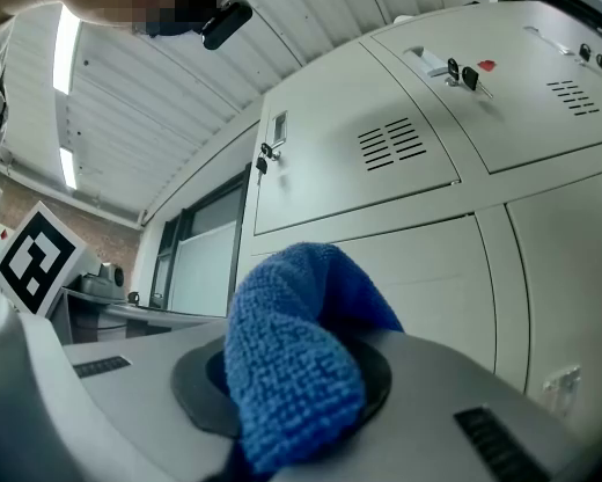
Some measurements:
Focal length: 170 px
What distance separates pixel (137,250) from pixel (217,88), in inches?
159.3 inches

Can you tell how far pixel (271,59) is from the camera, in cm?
98.2 centimetres

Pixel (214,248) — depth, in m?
1.894 metres

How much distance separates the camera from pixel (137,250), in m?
3.161 metres

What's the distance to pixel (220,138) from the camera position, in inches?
64.0 inches

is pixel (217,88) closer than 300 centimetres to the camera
Yes

